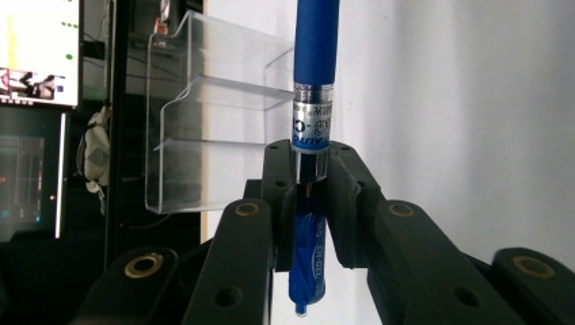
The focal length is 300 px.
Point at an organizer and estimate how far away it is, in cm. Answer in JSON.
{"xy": [220, 65], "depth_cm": 19.1}
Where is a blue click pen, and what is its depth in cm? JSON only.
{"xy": [324, 25], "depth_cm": 7.4}
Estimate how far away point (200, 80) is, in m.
0.182
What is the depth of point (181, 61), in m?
0.223
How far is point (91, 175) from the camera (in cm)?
101.1
